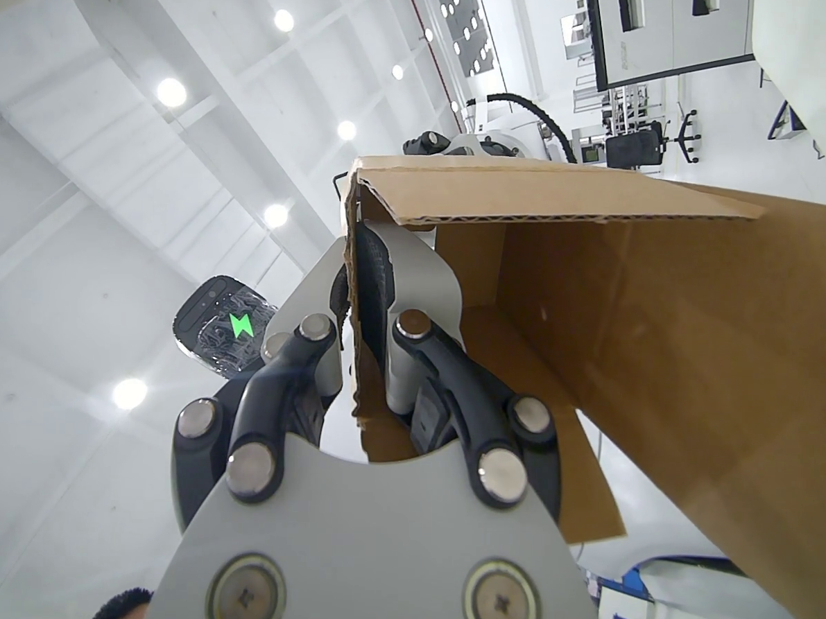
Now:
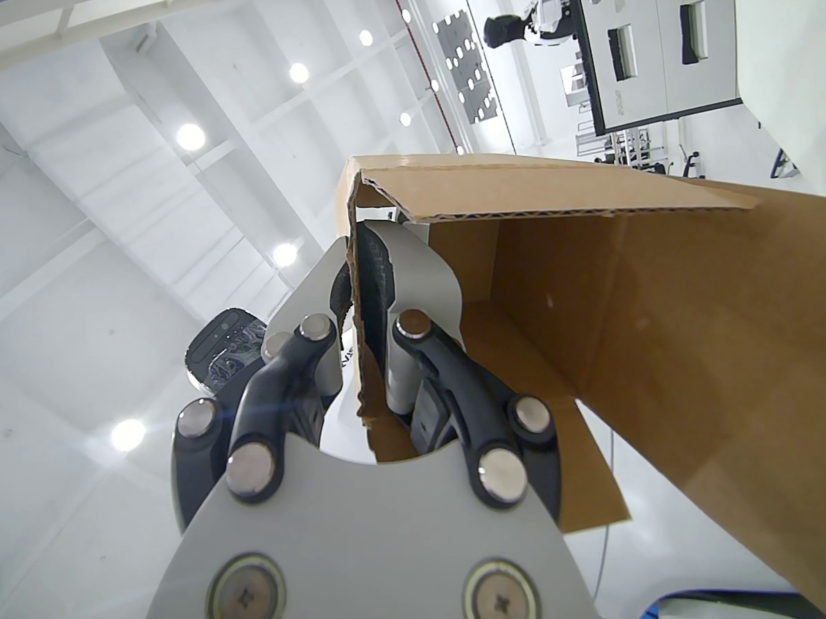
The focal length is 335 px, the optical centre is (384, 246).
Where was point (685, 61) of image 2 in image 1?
[695, 12]
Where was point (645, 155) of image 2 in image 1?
[642, 112]
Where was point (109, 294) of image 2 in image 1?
[99, 258]
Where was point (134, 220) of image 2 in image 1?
[118, 182]
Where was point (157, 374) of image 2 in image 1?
[155, 335]
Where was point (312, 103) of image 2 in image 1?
[299, 54]
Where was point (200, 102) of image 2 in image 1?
[178, 55]
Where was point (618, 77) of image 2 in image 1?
[625, 28]
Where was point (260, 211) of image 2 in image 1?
[249, 171]
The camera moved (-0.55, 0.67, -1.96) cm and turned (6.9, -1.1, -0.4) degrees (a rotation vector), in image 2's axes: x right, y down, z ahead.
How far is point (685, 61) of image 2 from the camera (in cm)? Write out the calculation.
Match in image 1: (695, 12)
Lens distortion: too large to triangulate
Depth by eye ≈ 66.0 cm
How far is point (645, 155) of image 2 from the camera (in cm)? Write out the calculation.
Match in image 1: (642, 112)
Lens distortion: too large to triangulate
Depth by eye ≈ 522.5 cm
